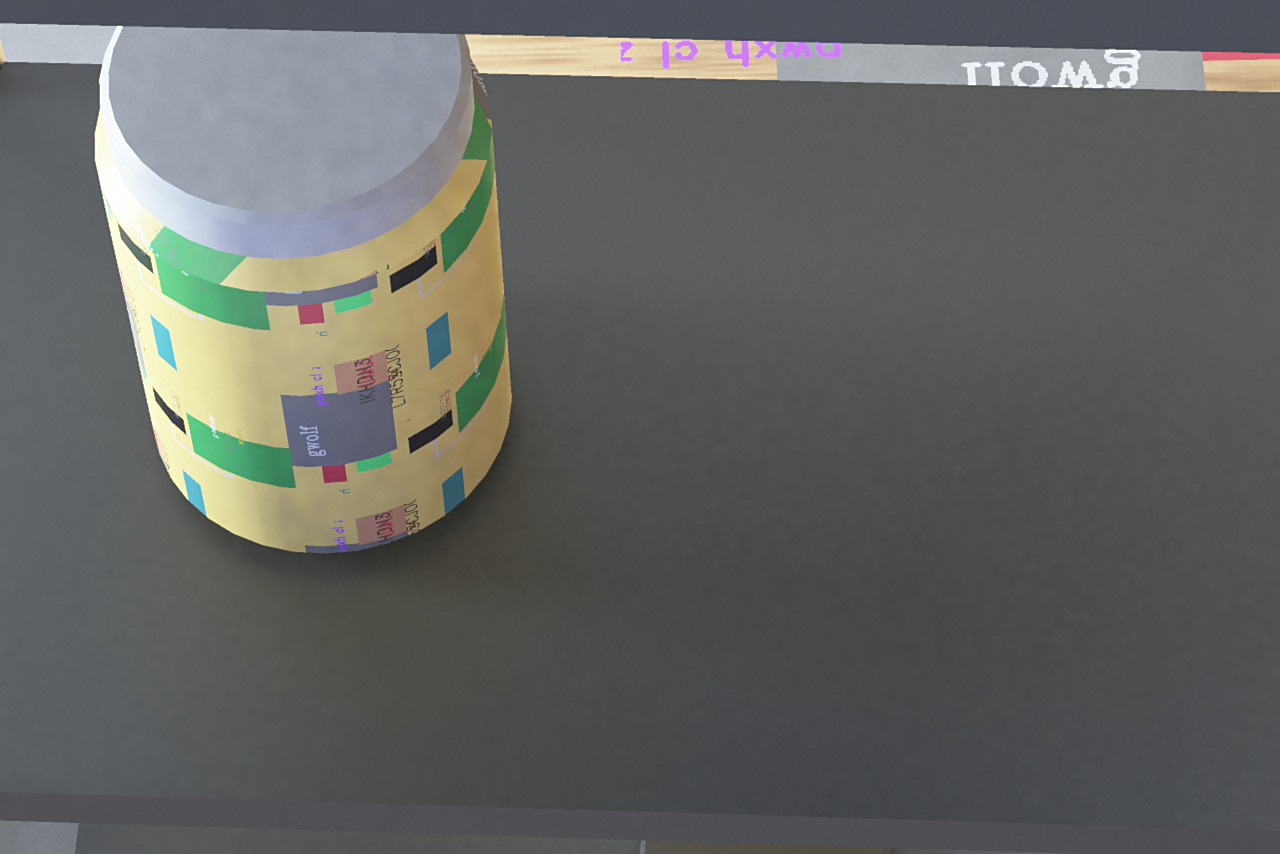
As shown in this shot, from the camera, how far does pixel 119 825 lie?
44.17 inches

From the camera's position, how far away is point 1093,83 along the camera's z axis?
50.81 inches

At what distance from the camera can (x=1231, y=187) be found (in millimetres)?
906

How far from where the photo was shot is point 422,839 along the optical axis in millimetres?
1118

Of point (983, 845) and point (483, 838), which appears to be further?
point (483, 838)

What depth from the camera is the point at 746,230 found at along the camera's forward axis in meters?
0.900

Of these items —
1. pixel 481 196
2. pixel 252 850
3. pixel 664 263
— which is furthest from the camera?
pixel 252 850

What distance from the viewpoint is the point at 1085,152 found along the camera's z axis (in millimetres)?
912

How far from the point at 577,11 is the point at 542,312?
29.8 centimetres

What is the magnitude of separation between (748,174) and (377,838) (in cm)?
29.6

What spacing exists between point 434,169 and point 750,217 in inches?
6.24

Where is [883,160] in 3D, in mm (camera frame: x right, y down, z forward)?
(59, -64, 911)

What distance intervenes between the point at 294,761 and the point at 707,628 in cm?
9.6

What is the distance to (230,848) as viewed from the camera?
1.117 metres

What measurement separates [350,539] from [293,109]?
11.9 centimetres

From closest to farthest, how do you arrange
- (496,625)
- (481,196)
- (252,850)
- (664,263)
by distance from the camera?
(481,196), (496,625), (664,263), (252,850)

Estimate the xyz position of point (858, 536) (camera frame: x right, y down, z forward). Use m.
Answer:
(0.049, 0.025, 0.852)

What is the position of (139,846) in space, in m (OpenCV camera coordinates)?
(-0.148, 0.124, 1.118)

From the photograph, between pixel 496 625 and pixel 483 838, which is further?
pixel 483 838

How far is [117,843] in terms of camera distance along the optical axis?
3.670 ft

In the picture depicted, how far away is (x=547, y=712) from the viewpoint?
0.828 metres

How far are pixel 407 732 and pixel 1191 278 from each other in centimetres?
21.8
